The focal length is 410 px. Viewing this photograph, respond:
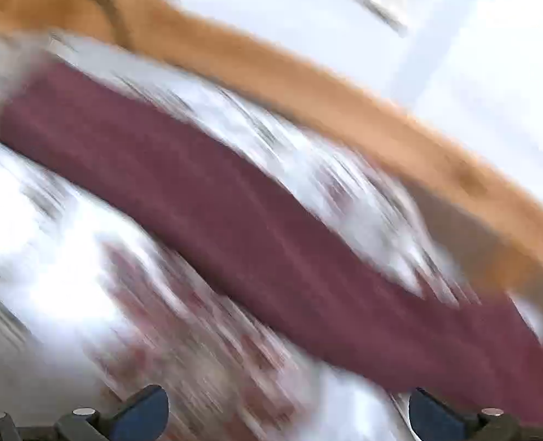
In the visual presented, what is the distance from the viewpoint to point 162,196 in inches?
8.79

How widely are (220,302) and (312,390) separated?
0.091 meters

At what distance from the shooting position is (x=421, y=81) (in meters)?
0.433

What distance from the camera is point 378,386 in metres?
0.290

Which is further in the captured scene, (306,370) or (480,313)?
(480,313)

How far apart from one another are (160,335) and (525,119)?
461 millimetres

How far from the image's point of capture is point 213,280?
9.17 inches

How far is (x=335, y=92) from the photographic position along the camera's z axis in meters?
0.396

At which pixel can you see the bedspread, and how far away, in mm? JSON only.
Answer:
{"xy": [10, 254], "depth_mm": 152}

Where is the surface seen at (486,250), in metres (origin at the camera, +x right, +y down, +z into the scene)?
(0.242, 0.026, 0.420)

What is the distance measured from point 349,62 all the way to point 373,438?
385 mm

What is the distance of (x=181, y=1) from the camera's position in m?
0.443

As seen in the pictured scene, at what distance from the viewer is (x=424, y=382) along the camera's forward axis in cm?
29.4

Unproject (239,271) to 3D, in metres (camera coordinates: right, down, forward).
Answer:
(-0.019, 0.030, 0.242)

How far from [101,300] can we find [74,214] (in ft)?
0.150

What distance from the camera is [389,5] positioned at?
1.337 feet

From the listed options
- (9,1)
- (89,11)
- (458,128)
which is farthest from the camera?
(458,128)

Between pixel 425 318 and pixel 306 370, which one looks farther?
pixel 425 318
